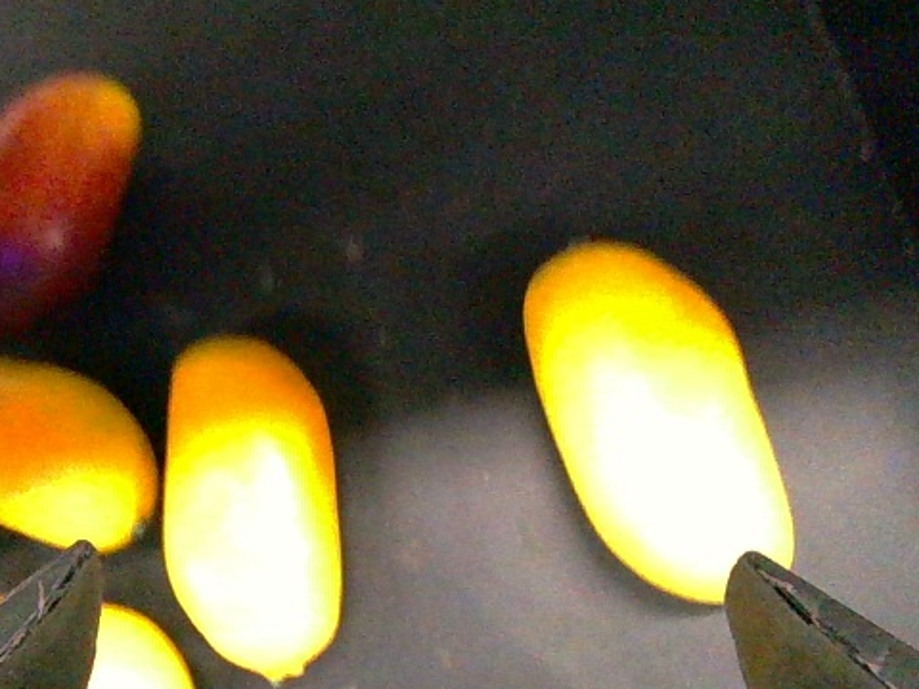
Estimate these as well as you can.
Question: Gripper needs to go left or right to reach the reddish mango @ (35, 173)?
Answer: left

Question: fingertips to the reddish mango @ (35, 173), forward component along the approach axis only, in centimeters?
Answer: 22.8cm

